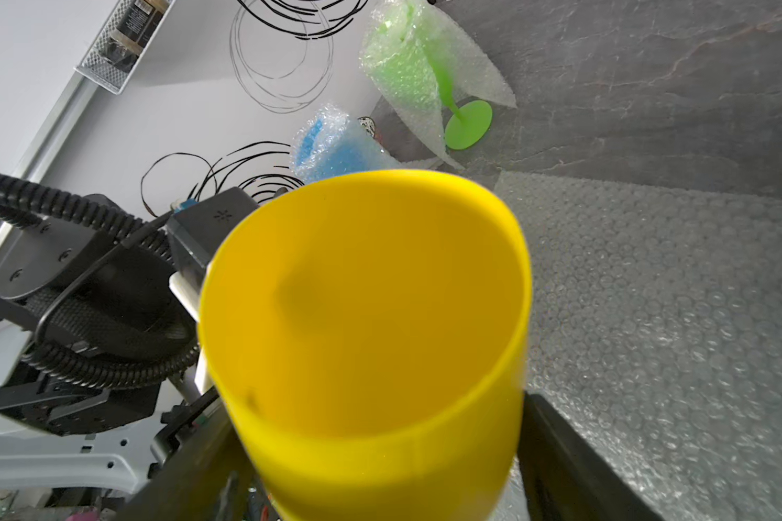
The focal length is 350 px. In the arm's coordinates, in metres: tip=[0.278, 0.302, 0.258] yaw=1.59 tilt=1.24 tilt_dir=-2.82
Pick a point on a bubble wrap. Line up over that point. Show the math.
Bubble wrap: at (713, 326)
Spot straight below the gripper: (623, 473)
Offset right in the image ≈ 0.085 m
Offset up in the image ≈ 0.074 m
Image right, in the arm's axes = (cos(yaw), sin(yaw)) = (cos(1.59), sin(1.59)) = (-0.019, 1.000)
Image up, in the arm's axes = (-sin(yaw), cos(yaw)) = (-1.000, -0.019)
Move = offset right × image right + offset up × image up = 0.085 × (-0.019, 1.000) + 0.074 × (-1.000, -0.019) = (-0.076, 0.084) m
Goal = tip + move = (0.278, 0.302) + (-0.076, 0.084) = (0.202, 0.386) m
Distance to move = √((-0.076)² + 0.084²) = 0.113 m
Already lined up (within 0.02 m)? 0.113 ≥ 0.02, so no
